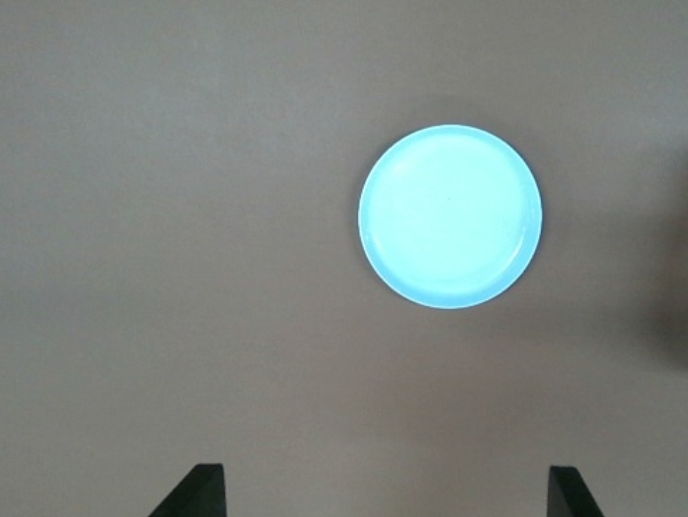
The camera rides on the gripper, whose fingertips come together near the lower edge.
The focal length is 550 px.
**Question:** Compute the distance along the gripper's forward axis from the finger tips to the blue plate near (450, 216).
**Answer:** About 413 millimetres.

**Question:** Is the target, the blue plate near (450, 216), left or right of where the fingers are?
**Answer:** Right.

